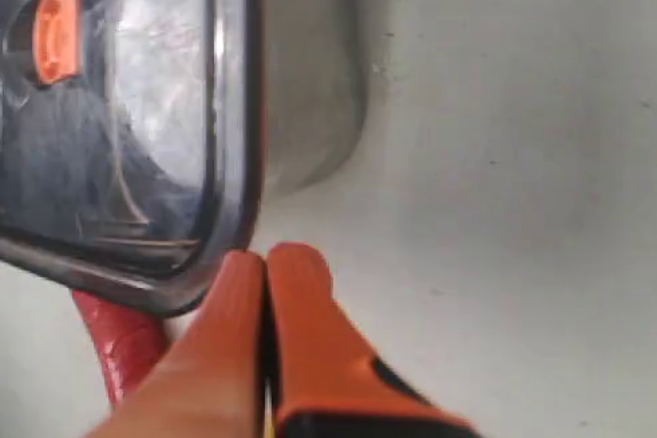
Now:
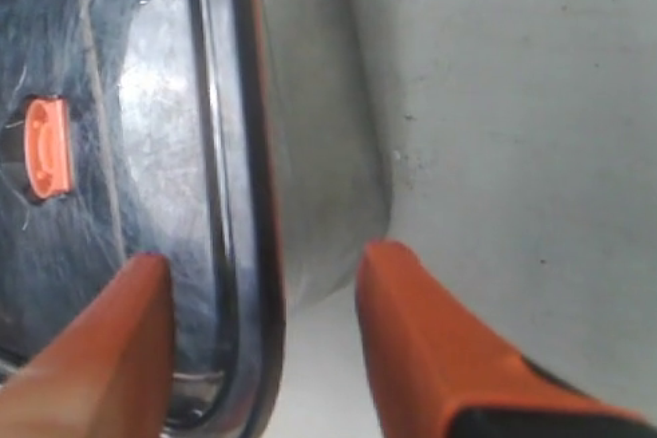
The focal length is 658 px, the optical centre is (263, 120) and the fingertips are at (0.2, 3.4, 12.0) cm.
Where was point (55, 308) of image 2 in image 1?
[54, 183]
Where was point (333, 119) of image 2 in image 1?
[321, 28]
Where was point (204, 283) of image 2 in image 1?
[198, 148]
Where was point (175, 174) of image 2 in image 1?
[179, 54]
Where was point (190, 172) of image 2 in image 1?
[192, 51]
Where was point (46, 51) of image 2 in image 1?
out of view
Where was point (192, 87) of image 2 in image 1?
out of view
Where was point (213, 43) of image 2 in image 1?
out of view
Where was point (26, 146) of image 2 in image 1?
[34, 37]
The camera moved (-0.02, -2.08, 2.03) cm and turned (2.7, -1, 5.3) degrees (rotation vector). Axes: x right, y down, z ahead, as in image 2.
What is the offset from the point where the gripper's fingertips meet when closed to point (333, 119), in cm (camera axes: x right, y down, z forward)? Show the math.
Same point in image 1: (321, 28)
Lens distortion: small
Corrected for the turn = (321, 28) rotated by (-2.7, 1, -5.3) degrees = (325, 54)
Disparity in y = 54 − 119 = -65 px
Pixels from centre = 54 − 120 = -66 px
Depth = (focal length × move down − pixels from centre × move ahead) ÷ disparity = (658 × (-2.08) − (-66) × 2.03) ÷ (-65) = (-1368.64 − (-133.98)) ÷ (-65) = -1234.66 ÷ (-65) = 19.0 cm
Right of the camera = (x − centre x) × depth ÷ focal length = (333 − 263) × 19.0 ÷ 658 = 2.0 cm
Down from the camera = (y − centre y) × depth ÷ focal length = (119 − 120) × 19.0 ÷ 658 = 0.0 cm
Offset = (right, down, depth) − fingertips = (2.0, 0.0, 19.0) − (0.2, 3.4, 12.0) = (1.8, -3.4, 7.0) cm
Between the fingers? no
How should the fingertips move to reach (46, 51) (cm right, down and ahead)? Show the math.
Same point in image 1: out of view, so can't triangulate
Depth ≈ 18.2 cm
Right of the camera = (x − centre x) × depth ÷ focal length = (46 − 263) × 18.2 ÷ 658 = -6.0 cm
Down from the camera = (y − centre y) × depth ÷ focal length = (51 − 120) × 18.2 ÷ 658 = -1.9 cm
Offset = (right, down, depth) − fingertips = (-6.0, -1.9, 18.2) − (0.2, 3.4, 12.0) = (-6.2, -5.3, 6.2) cm
Between the fingers? no
